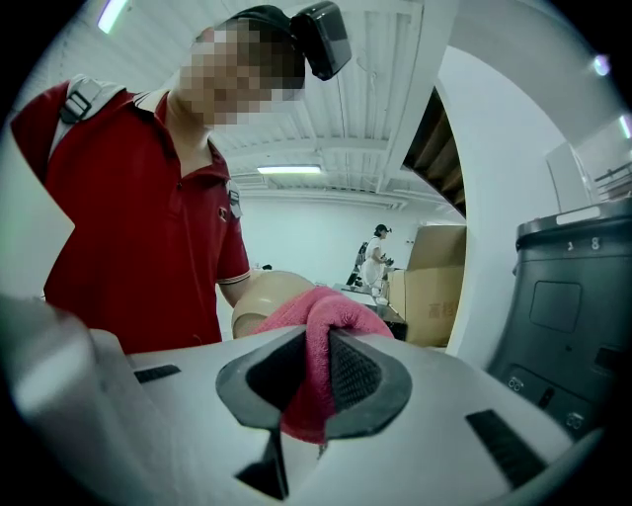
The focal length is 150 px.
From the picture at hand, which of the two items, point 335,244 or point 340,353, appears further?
point 335,244

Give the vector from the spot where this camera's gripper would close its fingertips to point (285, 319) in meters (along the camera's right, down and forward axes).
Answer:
(-0.018, -0.001, -0.001)

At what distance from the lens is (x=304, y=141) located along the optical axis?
2106 millimetres

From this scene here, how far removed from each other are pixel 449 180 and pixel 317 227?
109.17 inches

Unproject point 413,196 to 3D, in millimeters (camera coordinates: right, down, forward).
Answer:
(1960, -1139, 2679)

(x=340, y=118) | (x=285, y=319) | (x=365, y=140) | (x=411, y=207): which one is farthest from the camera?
(x=411, y=207)

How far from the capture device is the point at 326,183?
3434mm

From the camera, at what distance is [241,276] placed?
0.33 meters

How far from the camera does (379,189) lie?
277.9 cm

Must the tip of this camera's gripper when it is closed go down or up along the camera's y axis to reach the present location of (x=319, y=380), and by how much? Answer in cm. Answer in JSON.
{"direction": "down", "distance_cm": 4.3}

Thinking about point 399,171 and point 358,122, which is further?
point 399,171

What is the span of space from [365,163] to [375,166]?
0.20m

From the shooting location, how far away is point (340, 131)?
1831 millimetres

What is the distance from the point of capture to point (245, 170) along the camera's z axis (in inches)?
124.43

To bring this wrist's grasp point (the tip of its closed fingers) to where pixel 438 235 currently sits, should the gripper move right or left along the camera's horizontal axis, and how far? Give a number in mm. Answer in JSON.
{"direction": "right", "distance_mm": 599}

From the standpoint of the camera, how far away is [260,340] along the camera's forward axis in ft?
0.26

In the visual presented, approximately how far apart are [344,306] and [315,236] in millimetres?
3485

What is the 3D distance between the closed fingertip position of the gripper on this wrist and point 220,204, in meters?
0.26

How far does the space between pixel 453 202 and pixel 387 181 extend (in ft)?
3.89

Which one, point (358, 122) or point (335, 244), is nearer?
point (358, 122)

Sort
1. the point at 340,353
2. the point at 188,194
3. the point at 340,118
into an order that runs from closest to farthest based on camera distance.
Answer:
the point at 340,353 → the point at 188,194 → the point at 340,118

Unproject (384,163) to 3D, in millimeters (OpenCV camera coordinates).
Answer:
(1036, -1373, 2027)

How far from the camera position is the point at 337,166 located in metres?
2.70

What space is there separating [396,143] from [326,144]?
103.2 centimetres

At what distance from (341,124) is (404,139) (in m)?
0.88

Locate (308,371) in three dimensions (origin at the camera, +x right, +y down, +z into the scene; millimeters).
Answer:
(-7, 89, 93)

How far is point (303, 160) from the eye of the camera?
2.62 metres
